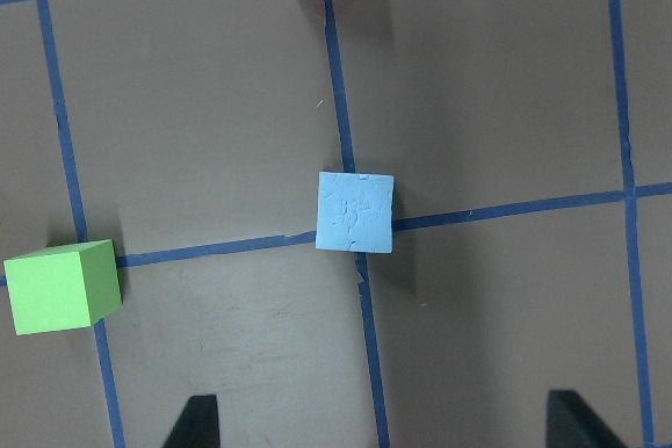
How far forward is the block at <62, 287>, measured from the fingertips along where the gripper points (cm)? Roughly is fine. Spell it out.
Twenty-five centimetres

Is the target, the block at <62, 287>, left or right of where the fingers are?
Left

